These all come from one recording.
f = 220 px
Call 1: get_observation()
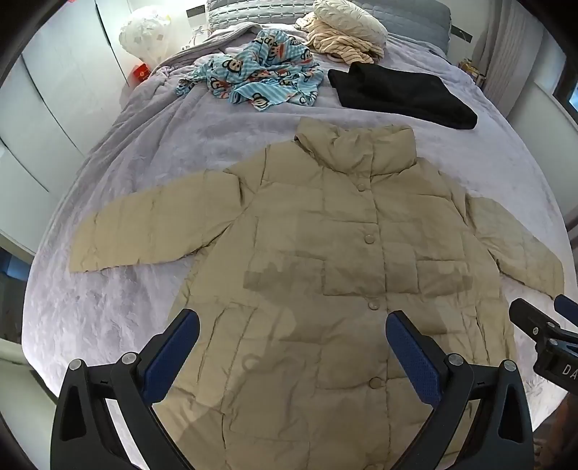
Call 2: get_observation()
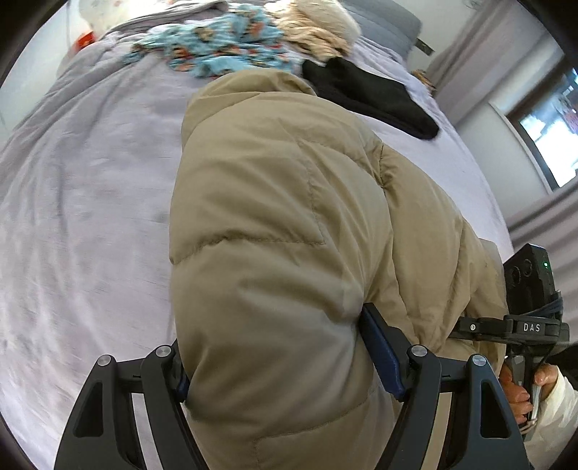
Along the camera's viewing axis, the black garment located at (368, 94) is 484 mm out.
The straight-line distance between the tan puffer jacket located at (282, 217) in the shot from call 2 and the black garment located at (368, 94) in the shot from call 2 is 600 mm.
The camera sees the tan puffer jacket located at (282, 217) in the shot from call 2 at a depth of 98 mm.
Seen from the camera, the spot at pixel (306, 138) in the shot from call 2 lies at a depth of 119 mm.
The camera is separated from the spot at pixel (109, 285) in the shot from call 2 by 188 mm.
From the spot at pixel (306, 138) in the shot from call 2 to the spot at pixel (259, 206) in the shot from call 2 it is 56 mm.
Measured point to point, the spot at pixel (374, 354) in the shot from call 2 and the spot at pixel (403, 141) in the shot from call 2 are 615 mm apart.
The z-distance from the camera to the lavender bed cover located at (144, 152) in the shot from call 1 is 436 mm.
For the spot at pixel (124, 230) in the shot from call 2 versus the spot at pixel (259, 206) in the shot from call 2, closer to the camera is the spot at pixel (259, 206) in the shot from call 2.
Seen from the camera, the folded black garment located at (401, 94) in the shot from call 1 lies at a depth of 473 mm.
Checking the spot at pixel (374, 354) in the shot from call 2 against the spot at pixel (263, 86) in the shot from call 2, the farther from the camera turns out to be the spot at pixel (263, 86) in the shot from call 2.
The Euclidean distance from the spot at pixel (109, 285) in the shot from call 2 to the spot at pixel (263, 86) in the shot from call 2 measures 253 mm.
